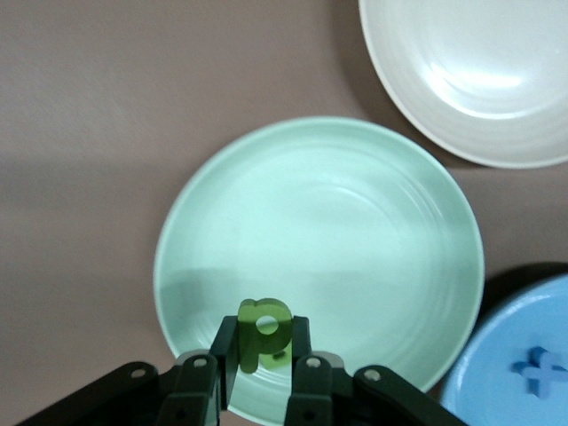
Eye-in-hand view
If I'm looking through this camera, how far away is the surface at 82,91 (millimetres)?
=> 203 millimeters
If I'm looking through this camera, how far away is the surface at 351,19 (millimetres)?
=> 206 millimeters
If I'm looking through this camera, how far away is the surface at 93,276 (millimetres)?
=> 224 millimeters
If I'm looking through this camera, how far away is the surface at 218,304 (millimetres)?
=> 226 millimeters
